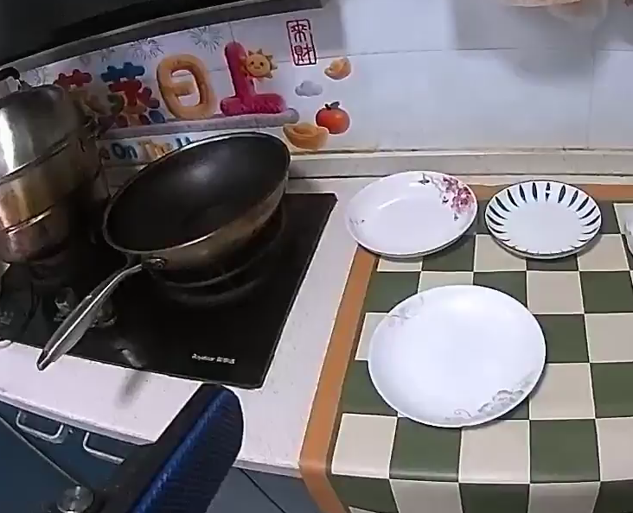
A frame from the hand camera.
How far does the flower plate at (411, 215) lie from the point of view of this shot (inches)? It's 33.3 in away.
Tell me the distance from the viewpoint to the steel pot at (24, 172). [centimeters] Roughly 77.8 cm from the viewpoint.
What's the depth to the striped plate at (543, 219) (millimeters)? About 761 mm from the camera.
